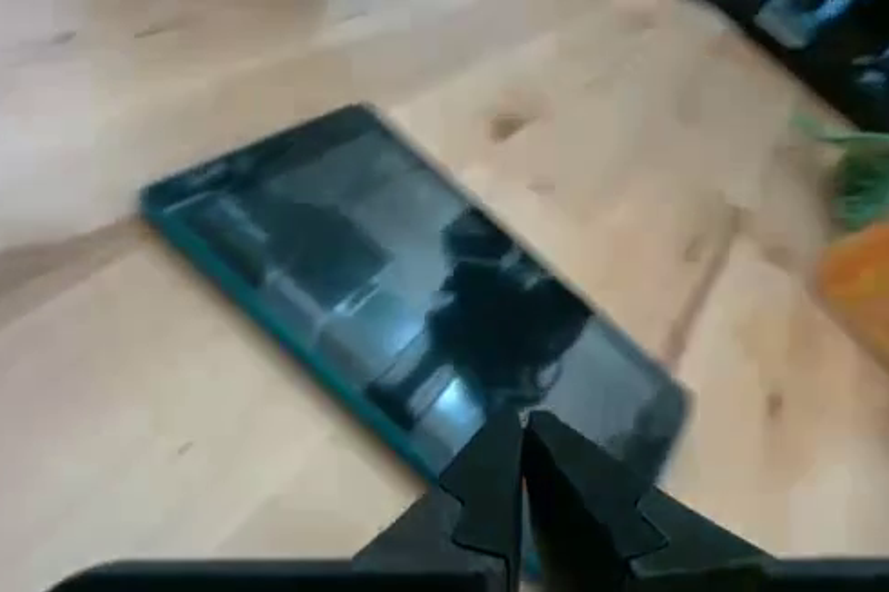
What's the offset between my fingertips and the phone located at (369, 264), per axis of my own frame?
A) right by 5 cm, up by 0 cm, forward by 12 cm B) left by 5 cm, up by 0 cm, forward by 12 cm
B

